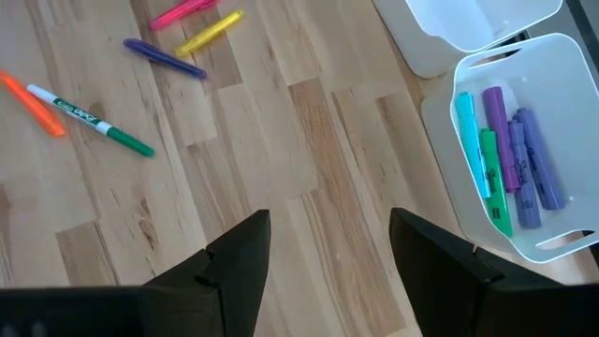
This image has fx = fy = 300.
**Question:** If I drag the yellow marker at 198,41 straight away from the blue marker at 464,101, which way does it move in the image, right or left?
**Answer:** left

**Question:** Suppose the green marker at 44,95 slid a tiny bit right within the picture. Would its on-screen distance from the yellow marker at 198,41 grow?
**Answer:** no

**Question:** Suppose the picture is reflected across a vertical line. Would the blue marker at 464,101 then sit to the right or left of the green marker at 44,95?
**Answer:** left

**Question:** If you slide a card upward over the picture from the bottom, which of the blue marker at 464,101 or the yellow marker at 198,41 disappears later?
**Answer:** the yellow marker

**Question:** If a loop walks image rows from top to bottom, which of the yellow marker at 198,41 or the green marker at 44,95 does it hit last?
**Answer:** the green marker

